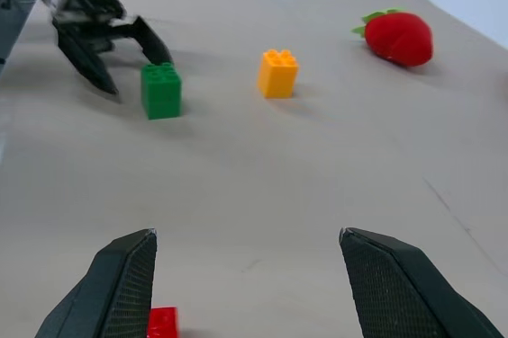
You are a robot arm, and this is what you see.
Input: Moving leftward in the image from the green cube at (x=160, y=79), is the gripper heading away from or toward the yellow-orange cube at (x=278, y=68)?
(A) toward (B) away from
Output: (B)
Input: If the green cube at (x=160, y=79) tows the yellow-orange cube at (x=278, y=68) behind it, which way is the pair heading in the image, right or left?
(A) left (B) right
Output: (A)
